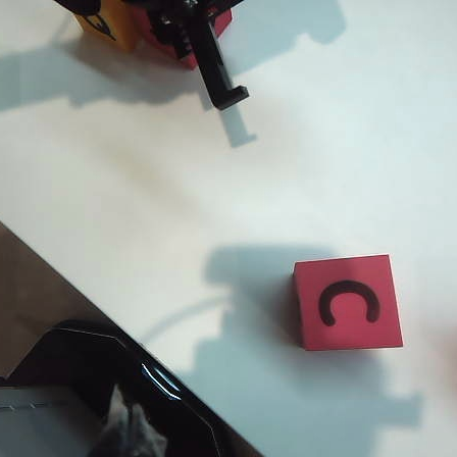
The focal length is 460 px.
Q: State the distance between the gripper fingertips and the magenta-red cube at column 346, row 295. (in mm) No need to be exact.
A: 197 millimeters.
Q: Within 20 millimeters, is the end effector aimed at the orange block at column 112, row 24? (yes/no)
A: No.
Q: What is the depth gap between the gripper fingertips and the orange block at column 112, row 24, along the approach direction only (mm)? No need to be exact.
A: 313 millimeters.
